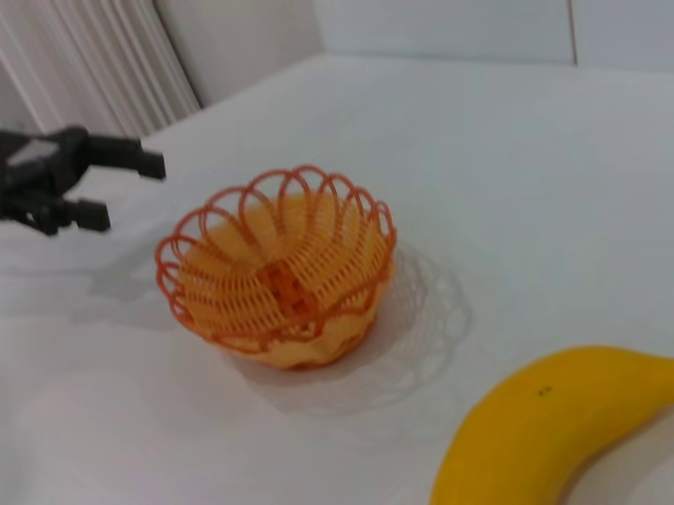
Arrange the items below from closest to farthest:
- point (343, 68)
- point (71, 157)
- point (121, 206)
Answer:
point (71, 157) → point (121, 206) → point (343, 68)

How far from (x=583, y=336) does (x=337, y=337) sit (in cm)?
10.6

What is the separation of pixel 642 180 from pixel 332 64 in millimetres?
489

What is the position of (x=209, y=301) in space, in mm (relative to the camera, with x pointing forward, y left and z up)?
(358, 76, -27)

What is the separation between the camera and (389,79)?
25.66 inches

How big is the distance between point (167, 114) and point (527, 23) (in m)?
1.491

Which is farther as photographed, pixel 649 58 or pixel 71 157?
pixel 649 58

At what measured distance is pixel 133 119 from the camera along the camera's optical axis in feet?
5.939

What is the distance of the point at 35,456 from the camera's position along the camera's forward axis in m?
0.317

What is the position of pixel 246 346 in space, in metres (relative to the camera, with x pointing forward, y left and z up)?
(0.285, 0.043, -0.042)

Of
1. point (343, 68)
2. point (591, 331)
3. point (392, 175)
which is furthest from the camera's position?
point (343, 68)

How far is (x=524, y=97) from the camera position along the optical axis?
1.656ft

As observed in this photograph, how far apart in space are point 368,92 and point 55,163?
34.2 centimetres

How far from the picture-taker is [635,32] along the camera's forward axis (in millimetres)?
468

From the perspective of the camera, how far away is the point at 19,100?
168.5cm

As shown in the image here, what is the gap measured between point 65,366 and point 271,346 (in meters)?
0.164

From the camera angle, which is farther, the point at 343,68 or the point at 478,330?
the point at 343,68

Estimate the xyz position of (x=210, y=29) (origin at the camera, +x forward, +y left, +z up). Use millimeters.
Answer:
(1537, 320, 536)

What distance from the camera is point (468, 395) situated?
0.863 feet

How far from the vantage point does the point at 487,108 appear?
0.508 m

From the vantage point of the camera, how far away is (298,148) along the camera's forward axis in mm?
565

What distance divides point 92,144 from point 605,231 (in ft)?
1.004
